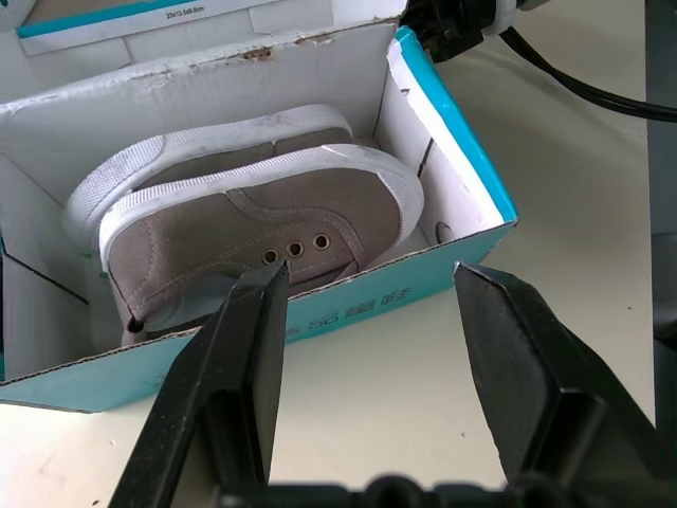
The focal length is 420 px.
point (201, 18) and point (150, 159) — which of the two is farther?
point (201, 18)

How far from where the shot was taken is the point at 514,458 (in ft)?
0.237

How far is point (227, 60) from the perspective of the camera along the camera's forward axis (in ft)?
0.603

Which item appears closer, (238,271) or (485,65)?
(238,271)

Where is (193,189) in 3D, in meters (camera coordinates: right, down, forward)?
(-0.058, -0.026, 0.166)

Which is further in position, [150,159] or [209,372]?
[150,159]

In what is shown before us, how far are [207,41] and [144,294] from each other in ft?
0.535

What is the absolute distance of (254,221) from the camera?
0.573 ft

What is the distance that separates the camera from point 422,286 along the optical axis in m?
0.185

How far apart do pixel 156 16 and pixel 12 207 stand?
12.8cm

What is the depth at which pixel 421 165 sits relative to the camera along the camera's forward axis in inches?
8.03

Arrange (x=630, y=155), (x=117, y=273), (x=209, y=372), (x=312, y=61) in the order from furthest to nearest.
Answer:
(x=630, y=155) > (x=312, y=61) > (x=117, y=273) > (x=209, y=372)

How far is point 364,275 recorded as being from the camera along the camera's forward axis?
0.148 meters

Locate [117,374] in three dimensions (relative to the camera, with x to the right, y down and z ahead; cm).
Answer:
(-7.8, 4.2, 14.6)

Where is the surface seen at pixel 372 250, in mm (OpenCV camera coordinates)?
(16, -3, 192)

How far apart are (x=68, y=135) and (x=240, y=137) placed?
0.257ft

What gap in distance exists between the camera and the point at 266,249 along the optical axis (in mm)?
178

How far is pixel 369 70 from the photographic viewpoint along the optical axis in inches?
8.27

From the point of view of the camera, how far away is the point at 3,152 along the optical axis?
0.184m

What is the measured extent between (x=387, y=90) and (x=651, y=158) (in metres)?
0.171

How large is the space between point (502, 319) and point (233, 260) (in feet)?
0.404

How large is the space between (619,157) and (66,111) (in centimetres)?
29.7

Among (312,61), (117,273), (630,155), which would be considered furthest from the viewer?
(630,155)
